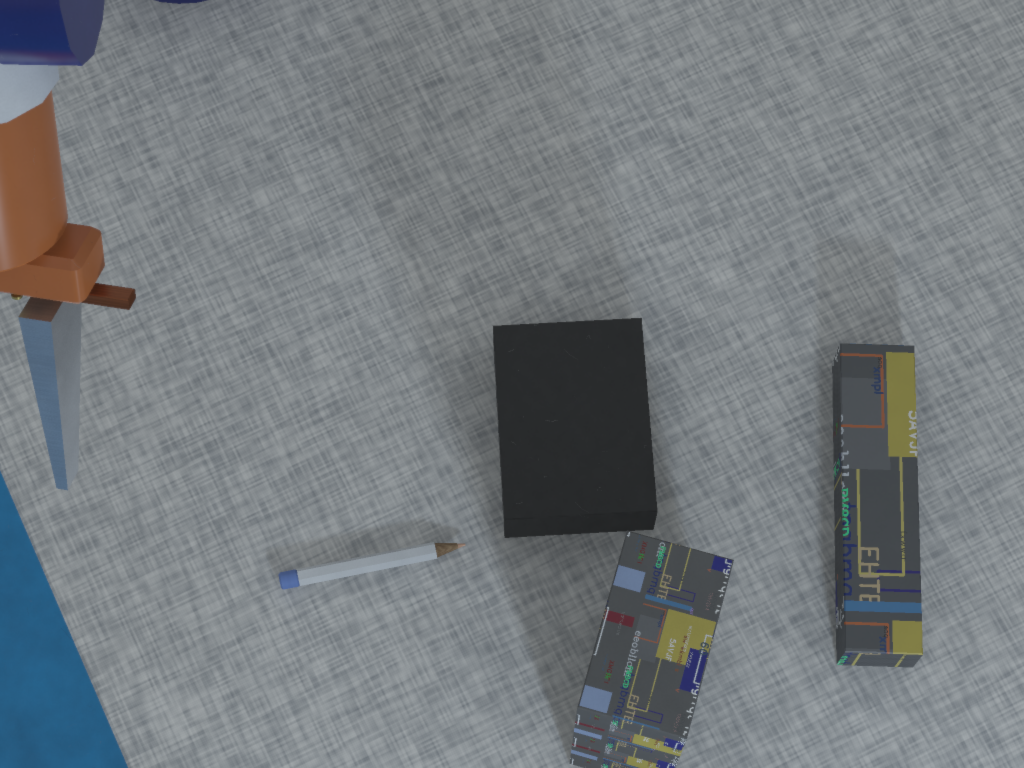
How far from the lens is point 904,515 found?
53.41 inches

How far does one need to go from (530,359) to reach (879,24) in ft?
1.15

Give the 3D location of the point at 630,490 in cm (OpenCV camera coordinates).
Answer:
(7.2, 6.5, 135.7)

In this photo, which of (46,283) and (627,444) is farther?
(627,444)

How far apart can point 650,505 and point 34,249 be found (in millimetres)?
514

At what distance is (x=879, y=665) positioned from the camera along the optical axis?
1360mm

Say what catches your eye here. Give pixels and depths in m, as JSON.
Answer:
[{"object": "pencil", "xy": [365, 564], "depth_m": 1.375}]

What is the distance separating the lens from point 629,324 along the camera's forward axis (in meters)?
1.39

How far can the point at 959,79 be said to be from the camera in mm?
1495

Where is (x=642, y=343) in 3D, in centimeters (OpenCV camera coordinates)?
(8.1, -2.5, 138.9)

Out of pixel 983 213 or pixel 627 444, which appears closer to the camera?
pixel 627 444

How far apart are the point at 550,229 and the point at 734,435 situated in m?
0.18

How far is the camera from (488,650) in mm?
1367

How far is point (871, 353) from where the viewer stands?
4.564 feet

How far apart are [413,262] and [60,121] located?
0.26m

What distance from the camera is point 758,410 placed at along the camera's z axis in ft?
4.65

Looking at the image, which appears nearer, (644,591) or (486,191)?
(644,591)

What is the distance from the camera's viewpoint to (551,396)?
137.7 cm
